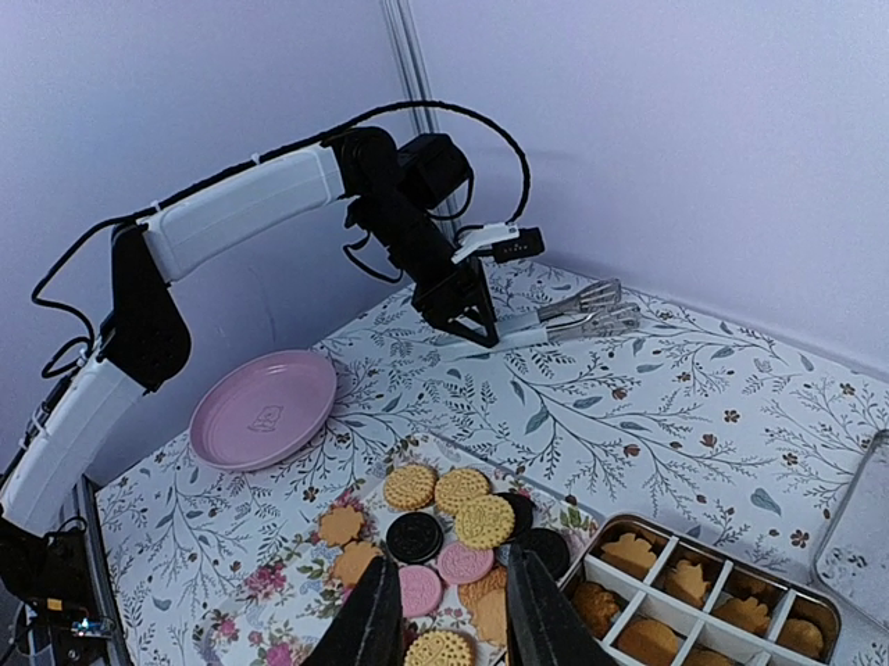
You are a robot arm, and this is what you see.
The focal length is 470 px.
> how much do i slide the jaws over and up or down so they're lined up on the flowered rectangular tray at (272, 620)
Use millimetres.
142mm left and 264mm down
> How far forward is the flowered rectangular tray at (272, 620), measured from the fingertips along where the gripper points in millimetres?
126mm
